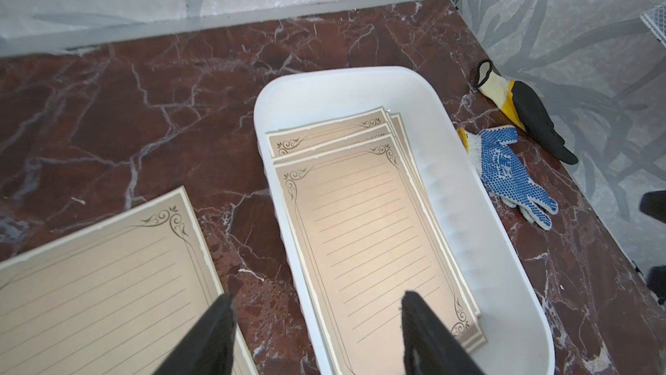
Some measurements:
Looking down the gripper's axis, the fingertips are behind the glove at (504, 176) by 30.8 cm.
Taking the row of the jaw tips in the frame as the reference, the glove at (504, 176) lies above it.
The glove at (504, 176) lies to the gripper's right.
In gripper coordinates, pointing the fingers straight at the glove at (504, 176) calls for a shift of 29.5 cm to the right and 14.3 cm down.
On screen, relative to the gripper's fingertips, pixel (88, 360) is lower.
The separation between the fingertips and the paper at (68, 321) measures 24.3 cm.
